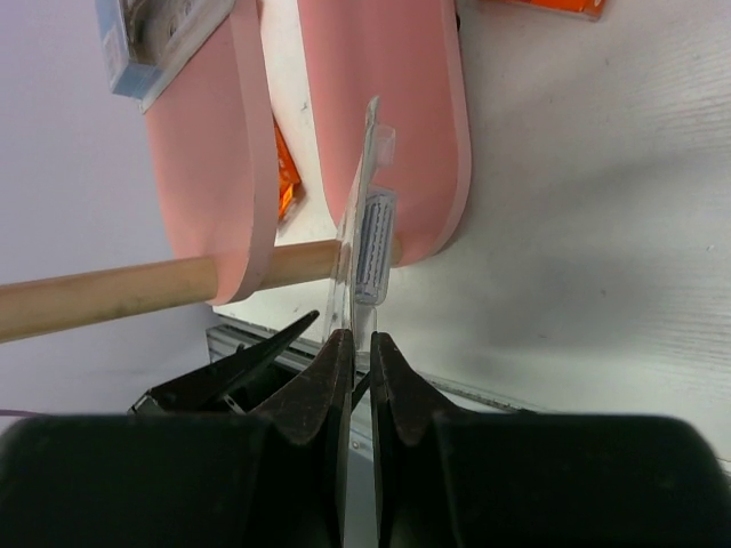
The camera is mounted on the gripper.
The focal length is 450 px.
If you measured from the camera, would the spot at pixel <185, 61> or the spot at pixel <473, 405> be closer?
the spot at pixel <185, 61>
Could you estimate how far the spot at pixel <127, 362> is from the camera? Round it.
82 cm
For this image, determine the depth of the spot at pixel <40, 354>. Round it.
74 cm
